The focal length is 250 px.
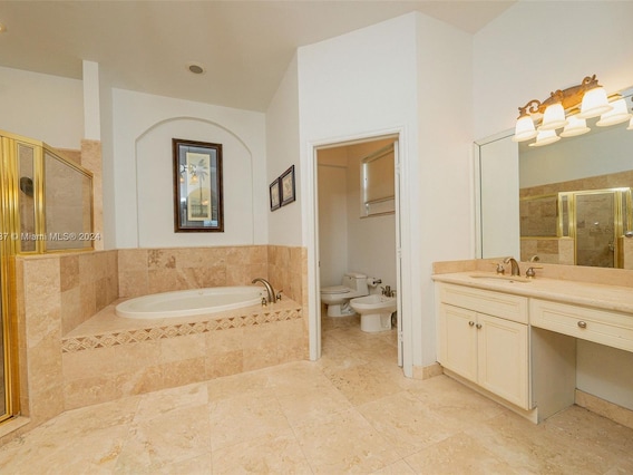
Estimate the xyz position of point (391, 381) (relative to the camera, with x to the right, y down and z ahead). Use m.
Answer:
(0.57, 1.10, 1.93)

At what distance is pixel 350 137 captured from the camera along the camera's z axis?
211cm

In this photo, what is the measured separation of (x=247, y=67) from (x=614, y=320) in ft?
10.6

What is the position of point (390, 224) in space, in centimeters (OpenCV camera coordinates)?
(94, -16, 323)

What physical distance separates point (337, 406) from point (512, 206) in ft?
6.48

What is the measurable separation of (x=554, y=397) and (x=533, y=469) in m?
0.57

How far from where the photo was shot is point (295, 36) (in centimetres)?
214

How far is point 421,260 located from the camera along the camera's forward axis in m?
2.00

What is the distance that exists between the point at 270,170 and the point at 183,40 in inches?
58.3

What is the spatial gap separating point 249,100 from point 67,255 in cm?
245

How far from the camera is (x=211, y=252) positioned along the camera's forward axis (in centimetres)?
316

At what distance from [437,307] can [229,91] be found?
312cm

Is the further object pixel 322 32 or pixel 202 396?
pixel 322 32

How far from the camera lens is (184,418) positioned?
1559 mm

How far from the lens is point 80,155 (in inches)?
98.8

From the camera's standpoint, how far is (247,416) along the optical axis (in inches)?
61.9

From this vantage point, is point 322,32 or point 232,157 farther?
point 232,157

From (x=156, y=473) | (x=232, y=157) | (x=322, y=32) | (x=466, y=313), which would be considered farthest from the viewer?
(x=232, y=157)

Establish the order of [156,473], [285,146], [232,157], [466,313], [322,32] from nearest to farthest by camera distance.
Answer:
[156,473], [466,313], [322,32], [285,146], [232,157]

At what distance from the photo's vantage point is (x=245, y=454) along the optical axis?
129 cm

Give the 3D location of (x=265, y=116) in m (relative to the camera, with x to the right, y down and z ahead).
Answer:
(-0.69, -1.64, 3.42)

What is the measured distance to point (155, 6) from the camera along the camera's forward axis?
71.6 inches
